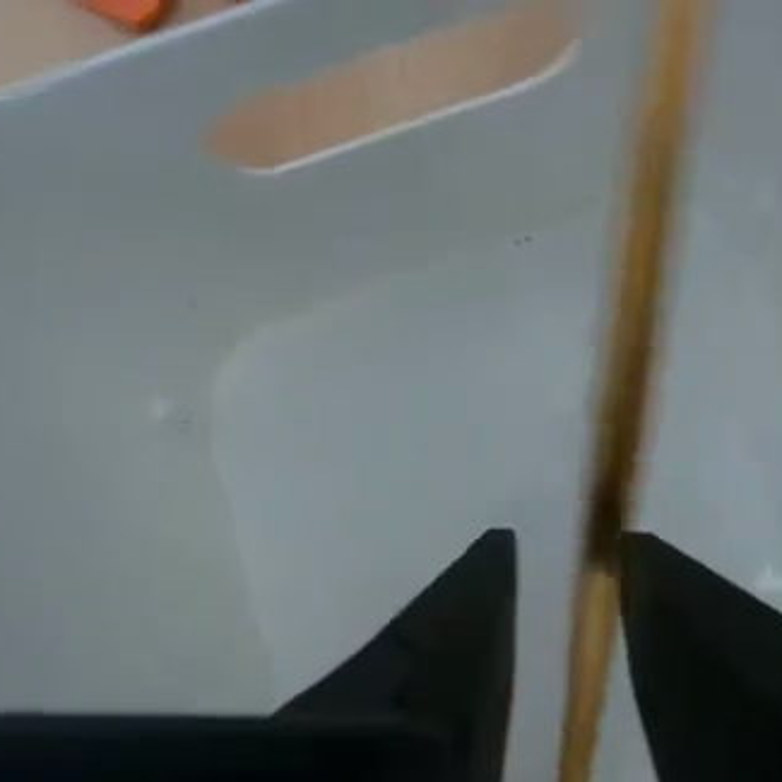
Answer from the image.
I want to know the distance between the gripper fingertips and the gold utensil at 624,434. Round it. Answer: 6 cm in a straight line.
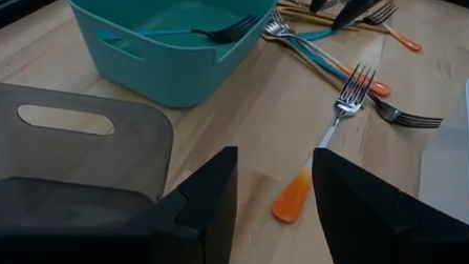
I want to know the distance between the gripper fingertips and the teal-handled fork at 222,36. Round it. Answer: 30 cm in a straight line.
